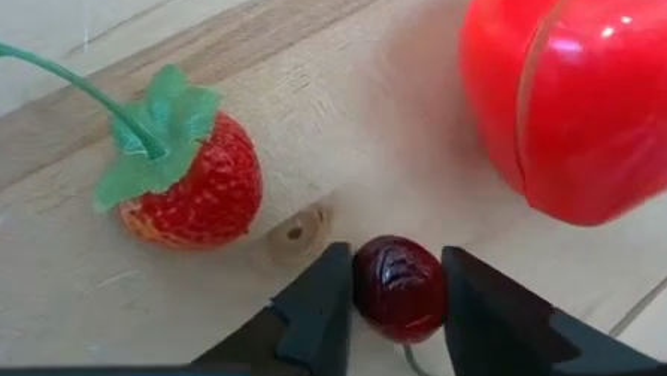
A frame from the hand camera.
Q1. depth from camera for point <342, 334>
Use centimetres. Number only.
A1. 8.5

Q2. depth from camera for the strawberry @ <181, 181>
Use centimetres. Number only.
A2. 8.6

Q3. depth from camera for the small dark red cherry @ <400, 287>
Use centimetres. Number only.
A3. 9.5

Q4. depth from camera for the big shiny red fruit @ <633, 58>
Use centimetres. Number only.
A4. 7.2

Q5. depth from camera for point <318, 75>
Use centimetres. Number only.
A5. 10.5

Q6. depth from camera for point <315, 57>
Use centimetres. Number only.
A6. 10.4

